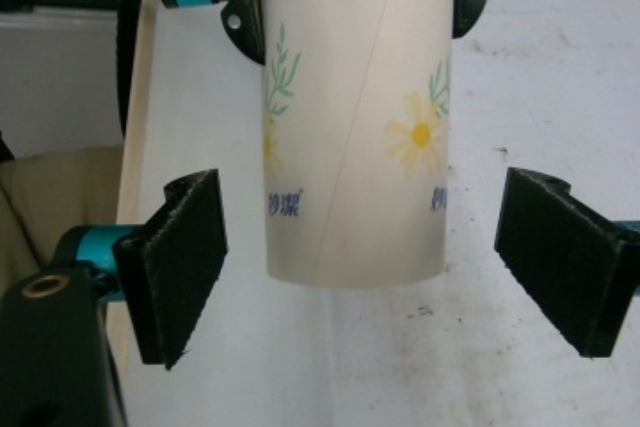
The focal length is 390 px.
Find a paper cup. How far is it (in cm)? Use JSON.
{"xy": [358, 72], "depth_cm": 8.9}
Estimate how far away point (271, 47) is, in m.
0.096
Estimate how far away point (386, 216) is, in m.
0.095
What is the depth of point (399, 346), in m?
0.213
